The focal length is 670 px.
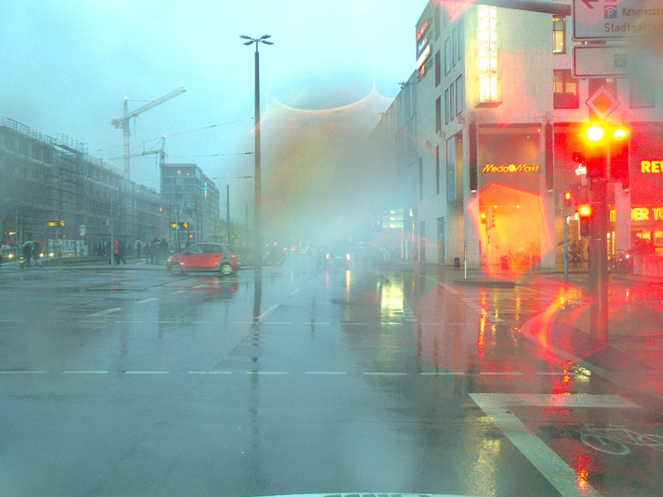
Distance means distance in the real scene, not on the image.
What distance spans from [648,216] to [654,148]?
527 centimetres

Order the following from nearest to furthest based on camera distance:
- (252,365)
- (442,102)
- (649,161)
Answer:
(252,365) → (649,161) → (442,102)

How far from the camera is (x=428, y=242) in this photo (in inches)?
2228

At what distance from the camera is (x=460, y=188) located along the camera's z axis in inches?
1905

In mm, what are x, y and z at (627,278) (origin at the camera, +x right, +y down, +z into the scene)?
(11289, 1087, 25521)

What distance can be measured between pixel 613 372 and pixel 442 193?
45.2 metres

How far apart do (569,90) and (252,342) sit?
6359mm

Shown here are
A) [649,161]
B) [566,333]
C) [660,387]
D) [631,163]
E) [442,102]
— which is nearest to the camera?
[660,387]

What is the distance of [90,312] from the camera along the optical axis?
13.9 m

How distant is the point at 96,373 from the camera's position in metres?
7.82

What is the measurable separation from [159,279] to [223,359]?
103 ft

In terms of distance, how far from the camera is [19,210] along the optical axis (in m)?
60.2

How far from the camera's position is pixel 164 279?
128ft

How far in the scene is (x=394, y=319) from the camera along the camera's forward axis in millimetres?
56752

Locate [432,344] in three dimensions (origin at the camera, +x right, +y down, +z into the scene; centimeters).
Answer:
(836, 763, 5594)

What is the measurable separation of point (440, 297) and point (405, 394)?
8.18m

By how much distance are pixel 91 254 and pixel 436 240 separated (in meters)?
42.5

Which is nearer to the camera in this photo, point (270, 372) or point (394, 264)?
point (270, 372)

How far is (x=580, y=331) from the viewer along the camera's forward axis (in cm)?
1141

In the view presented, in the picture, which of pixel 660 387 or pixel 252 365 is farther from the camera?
pixel 252 365

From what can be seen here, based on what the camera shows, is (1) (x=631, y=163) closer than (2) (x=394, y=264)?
Yes

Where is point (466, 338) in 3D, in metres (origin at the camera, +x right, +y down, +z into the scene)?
(9.03, 5.76, 45.09)

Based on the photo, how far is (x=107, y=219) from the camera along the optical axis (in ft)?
149
